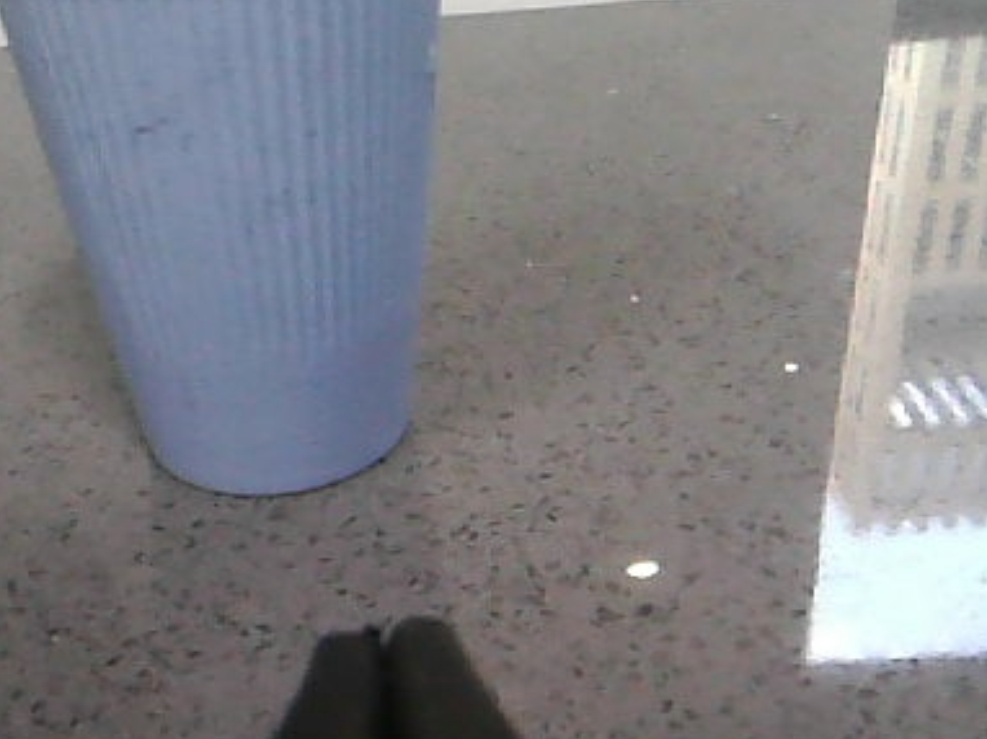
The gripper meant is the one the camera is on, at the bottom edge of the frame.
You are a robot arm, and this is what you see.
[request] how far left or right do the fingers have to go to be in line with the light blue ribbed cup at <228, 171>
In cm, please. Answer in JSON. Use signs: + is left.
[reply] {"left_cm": 2.5}
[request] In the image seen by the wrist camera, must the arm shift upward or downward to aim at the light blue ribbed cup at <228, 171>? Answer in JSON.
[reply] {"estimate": "up"}
